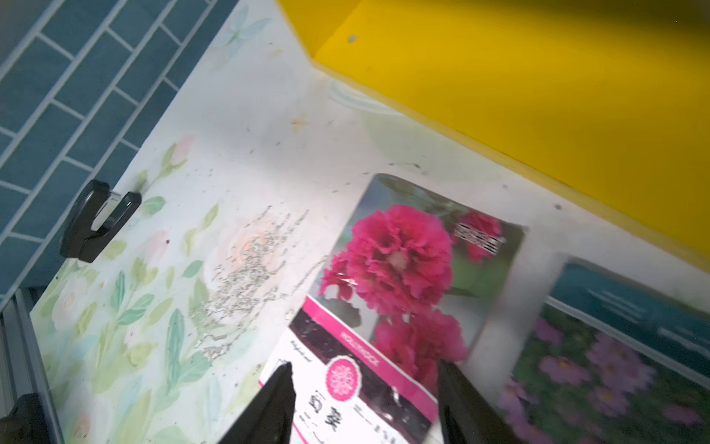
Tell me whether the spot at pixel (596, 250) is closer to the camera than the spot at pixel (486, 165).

Yes.

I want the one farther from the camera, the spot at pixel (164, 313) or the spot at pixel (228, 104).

The spot at pixel (228, 104).

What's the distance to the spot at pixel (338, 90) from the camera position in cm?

25.5 cm.

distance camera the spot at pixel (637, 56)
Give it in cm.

15.2 cm.

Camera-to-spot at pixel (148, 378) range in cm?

22.9 cm.

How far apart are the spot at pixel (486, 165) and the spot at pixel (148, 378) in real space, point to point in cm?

33.4 cm.

